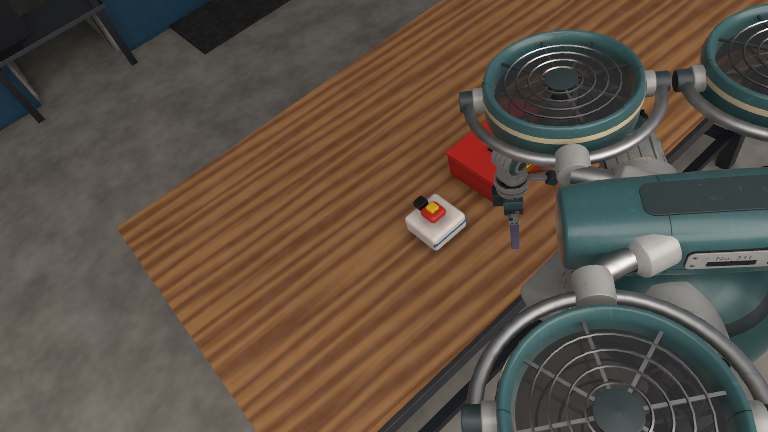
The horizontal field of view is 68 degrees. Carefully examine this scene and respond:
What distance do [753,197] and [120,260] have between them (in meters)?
3.000

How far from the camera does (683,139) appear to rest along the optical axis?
5.708 ft

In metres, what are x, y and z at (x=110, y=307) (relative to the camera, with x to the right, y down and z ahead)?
(-1.371, 0.459, 2.830)

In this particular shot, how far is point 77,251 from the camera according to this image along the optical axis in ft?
10.240

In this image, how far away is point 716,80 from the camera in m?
0.797

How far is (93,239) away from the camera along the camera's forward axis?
3.153m

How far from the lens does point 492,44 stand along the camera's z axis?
7.000 feet

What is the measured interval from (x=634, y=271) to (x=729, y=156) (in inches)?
86.93

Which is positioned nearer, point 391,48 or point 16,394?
point 391,48

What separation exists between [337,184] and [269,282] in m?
0.399

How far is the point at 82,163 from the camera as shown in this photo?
3.596 meters

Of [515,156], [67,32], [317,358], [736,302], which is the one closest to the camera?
[736,302]

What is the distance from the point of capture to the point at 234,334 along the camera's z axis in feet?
5.206

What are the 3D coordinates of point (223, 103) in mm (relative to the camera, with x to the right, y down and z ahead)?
(-1045, -732, 3675)

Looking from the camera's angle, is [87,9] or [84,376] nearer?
[84,376]

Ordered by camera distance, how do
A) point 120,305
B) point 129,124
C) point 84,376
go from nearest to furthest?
1. point 84,376
2. point 120,305
3. point 129,124

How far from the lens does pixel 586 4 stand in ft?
7.098

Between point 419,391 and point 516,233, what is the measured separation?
51.0 cm

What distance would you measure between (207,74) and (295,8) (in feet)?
2.791

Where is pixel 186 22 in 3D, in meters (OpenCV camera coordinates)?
(-1.530, -1.499, 4.375)

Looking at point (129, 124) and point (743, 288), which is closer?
point (743, 288)

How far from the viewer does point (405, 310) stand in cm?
152.1

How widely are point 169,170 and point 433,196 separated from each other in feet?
7.357
